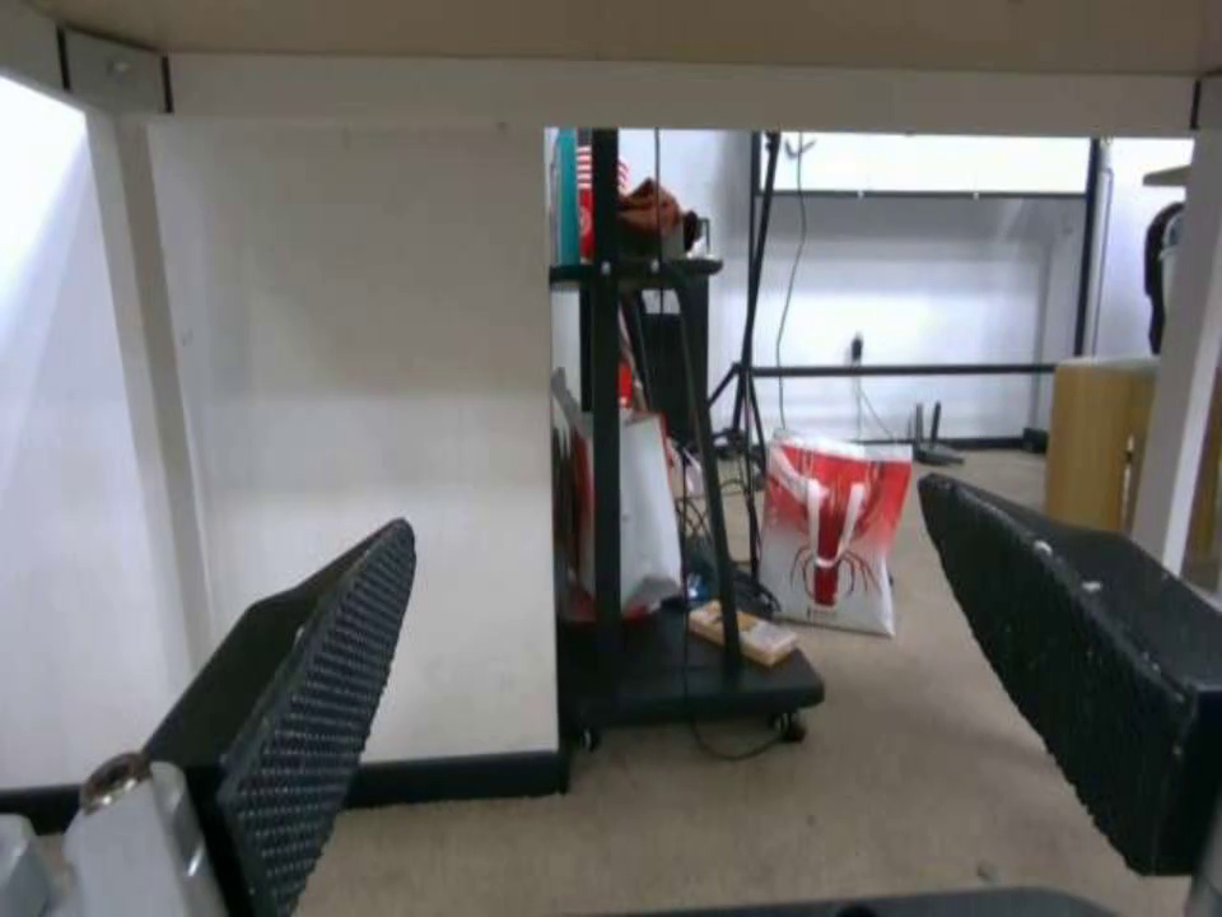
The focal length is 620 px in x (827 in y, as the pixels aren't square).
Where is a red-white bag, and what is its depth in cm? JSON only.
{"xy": [834, 536], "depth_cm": 129.3}
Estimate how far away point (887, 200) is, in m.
2.91
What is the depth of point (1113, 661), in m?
0.07
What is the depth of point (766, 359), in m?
3.01
